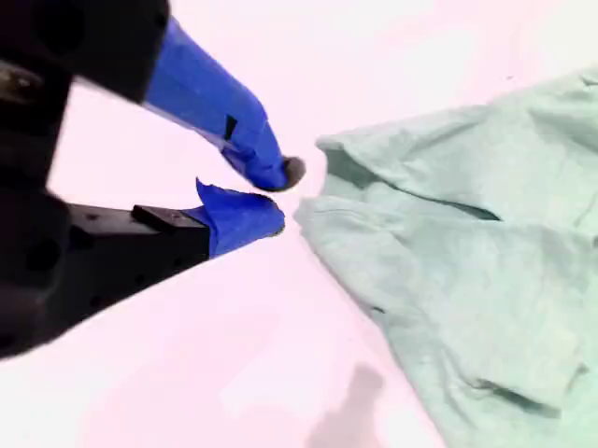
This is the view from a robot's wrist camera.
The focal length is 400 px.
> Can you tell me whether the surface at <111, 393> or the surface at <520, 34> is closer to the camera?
surface at <520, 34>
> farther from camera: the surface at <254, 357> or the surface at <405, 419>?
surface at <254, 357>
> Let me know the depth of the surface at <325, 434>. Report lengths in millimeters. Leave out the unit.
196
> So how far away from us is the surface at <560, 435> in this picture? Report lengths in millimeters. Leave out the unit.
148
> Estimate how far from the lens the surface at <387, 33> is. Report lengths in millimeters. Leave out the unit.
305
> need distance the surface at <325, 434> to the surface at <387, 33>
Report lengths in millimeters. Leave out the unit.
291
